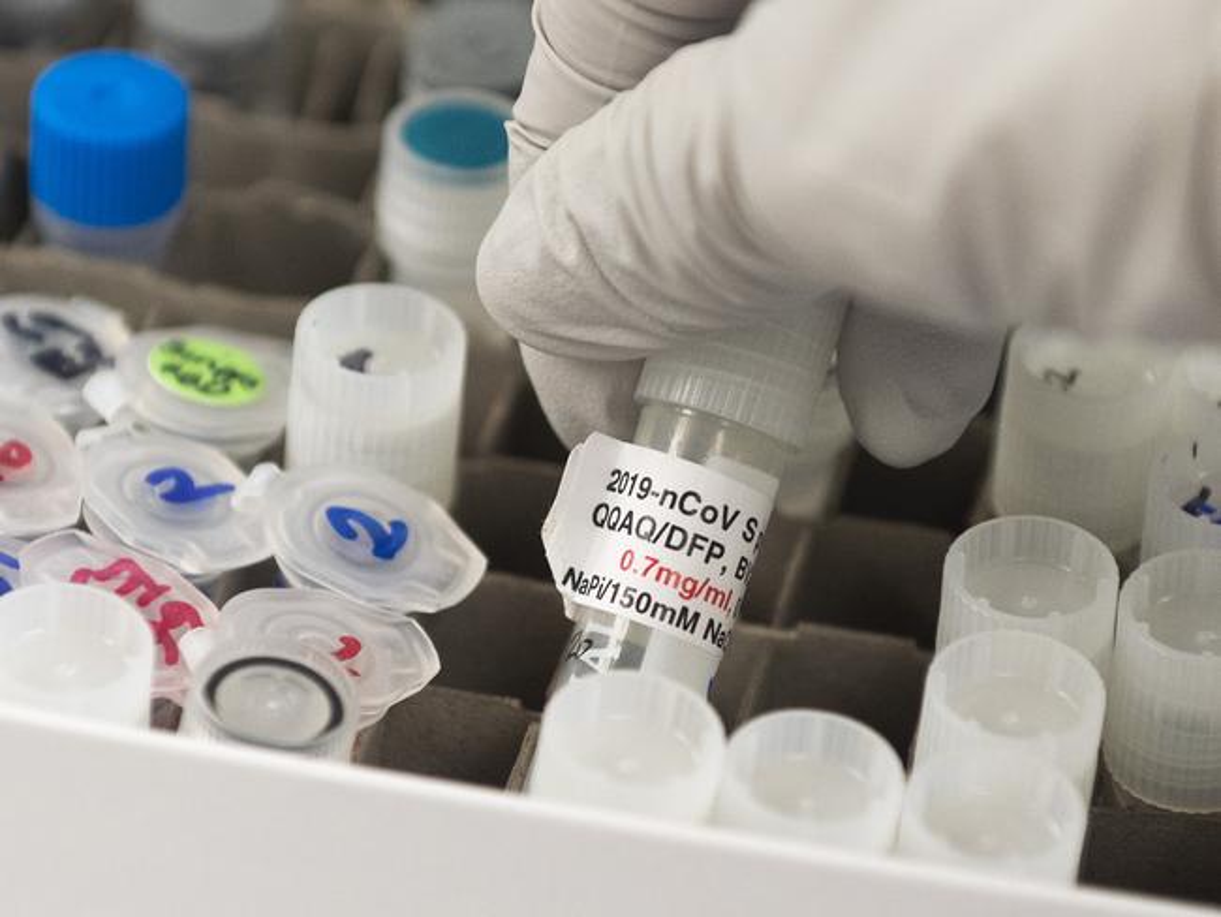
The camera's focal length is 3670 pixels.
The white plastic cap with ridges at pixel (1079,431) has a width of 13 mm.
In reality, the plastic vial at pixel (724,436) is 10 mm wide.
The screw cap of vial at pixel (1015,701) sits 236 mm from the camera.
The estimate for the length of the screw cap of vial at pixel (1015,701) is 12 mm.
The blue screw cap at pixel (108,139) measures 12 mm across.
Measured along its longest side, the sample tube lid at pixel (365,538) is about 18 mm.
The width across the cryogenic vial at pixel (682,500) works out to 13 mm.
